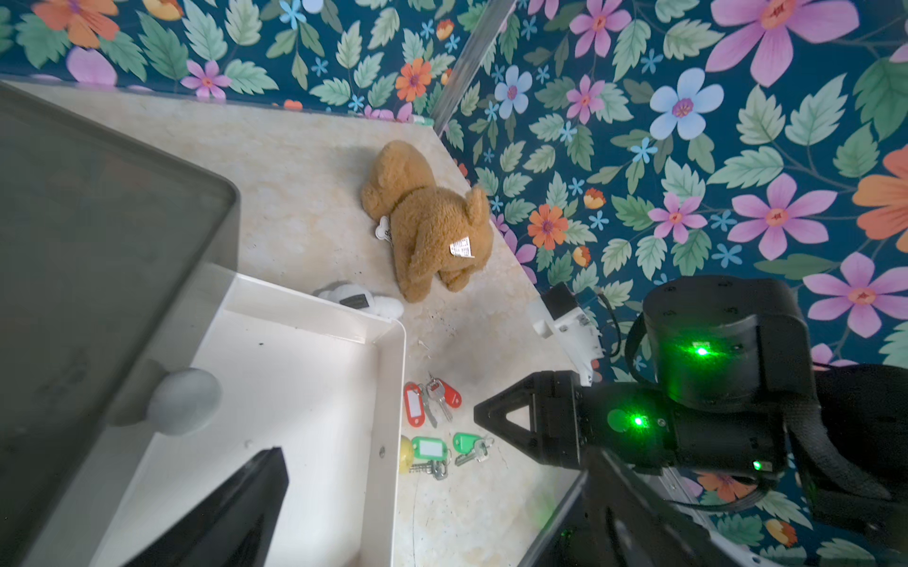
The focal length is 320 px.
Operator: the brown teddy bear less than 20 centimetres from the end effector fingertips
Answer yes or no.
Robot: No
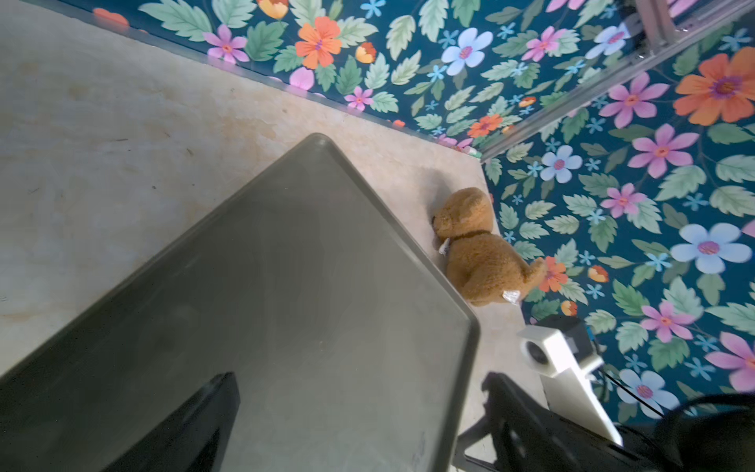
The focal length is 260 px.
Operator: the brown plush dog less than 20 centimetres from the end effector fingertips
Answer yes or no.
Robot: No
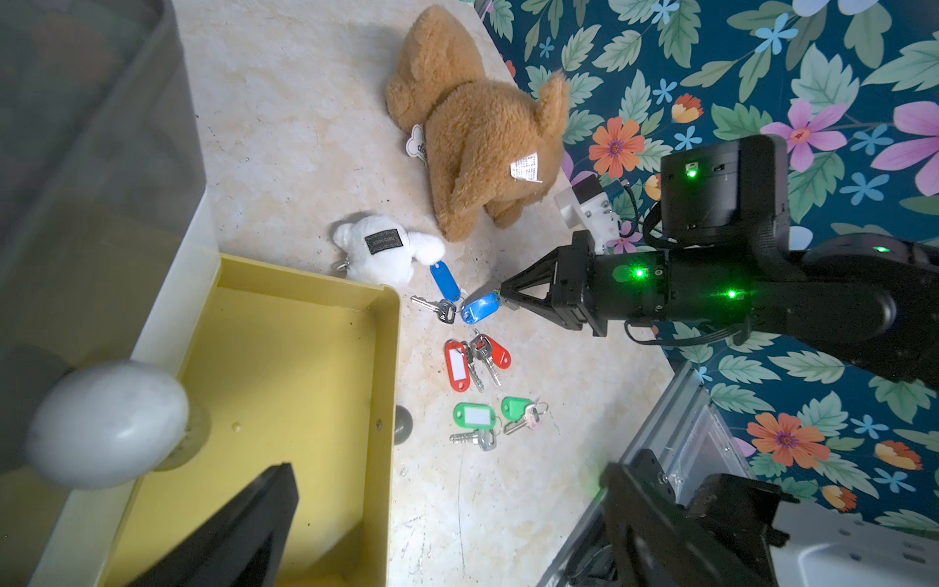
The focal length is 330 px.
Operator: the white plush toy less than 40 centimetres from the end effector fingertips
Answer yes or no.
Robot: Yes
